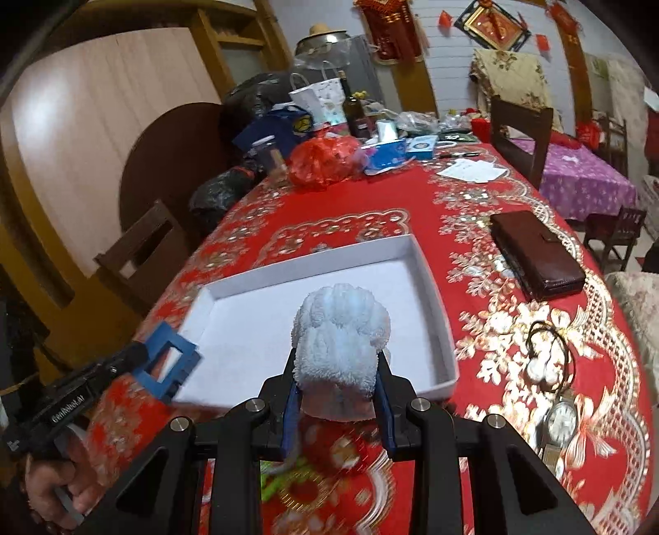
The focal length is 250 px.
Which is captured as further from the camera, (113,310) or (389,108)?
(389,108)

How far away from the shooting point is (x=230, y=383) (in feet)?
0.889

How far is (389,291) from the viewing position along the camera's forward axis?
0.301m

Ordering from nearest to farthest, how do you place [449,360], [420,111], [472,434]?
[472,434]
[449,360]
[420,111]

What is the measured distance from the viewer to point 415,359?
0.228 metres

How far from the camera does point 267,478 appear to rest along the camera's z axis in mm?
180

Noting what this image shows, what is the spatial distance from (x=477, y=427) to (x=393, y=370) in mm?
166

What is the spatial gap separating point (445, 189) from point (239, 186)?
0.826m

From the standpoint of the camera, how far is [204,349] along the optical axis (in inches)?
13.01

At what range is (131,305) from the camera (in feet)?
2.348

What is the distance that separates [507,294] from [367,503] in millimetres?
254

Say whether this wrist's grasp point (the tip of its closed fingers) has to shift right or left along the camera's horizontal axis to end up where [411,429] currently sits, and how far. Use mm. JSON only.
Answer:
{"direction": "right", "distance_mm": 23}

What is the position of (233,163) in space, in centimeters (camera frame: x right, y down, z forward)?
(-57.8, -75.7, 127.9)

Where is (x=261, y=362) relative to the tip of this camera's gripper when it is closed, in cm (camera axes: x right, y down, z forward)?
(-8.2, 4.5, 15.2)

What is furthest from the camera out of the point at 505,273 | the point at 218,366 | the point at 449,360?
the point at 218,366

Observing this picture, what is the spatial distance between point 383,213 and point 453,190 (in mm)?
161

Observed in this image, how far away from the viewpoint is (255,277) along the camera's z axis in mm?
379

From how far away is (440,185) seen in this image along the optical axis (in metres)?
0.468

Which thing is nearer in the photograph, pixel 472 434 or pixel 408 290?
pixel 472 434

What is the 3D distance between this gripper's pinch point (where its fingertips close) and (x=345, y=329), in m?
0.036

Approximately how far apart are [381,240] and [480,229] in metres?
0.164

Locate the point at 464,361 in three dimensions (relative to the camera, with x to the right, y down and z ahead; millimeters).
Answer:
(124, 65, 208)

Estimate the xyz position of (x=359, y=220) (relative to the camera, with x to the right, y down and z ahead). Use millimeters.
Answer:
(51, -132, 451)

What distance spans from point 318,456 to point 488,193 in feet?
1.666

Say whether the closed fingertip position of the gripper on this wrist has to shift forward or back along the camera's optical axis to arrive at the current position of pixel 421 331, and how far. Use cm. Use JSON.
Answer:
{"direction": "forward", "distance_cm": 11.8}

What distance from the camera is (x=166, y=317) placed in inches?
17.26
